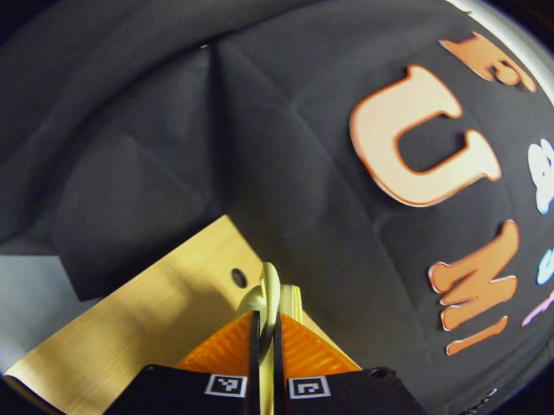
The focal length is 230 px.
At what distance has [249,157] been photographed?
0.557 meters

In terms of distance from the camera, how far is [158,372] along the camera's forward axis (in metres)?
0.057

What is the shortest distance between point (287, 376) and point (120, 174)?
0.686 metres

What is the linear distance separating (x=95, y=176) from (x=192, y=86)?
39.7cm

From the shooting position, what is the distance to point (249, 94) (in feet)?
1.621

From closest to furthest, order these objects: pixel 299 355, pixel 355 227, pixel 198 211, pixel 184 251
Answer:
pixel 299 355 → pixel 184 251 → pixel 355 227 → pixel 198 211

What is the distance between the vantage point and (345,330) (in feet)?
2.172

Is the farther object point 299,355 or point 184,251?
point 184,251

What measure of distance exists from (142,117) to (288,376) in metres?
0.645

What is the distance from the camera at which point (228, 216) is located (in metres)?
0.635

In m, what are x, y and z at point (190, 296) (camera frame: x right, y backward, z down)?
(-0.155, -0.363, 0.182)

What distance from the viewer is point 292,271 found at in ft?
2.090

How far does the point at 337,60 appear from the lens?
422mm

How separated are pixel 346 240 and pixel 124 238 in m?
0.680

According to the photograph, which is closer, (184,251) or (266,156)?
(184,251)

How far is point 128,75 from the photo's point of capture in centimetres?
33.9

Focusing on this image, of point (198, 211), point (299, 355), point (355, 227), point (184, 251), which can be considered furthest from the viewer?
point (198, 211)

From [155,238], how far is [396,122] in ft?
2.606

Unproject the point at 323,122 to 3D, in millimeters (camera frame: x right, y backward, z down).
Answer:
(107, -485, -220)

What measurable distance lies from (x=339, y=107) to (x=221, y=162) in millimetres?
336

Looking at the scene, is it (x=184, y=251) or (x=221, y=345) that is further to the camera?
(x=184, y=251)

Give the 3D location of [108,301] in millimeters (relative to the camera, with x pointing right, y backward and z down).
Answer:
(-221, -218, 140)

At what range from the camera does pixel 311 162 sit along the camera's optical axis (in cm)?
52.2
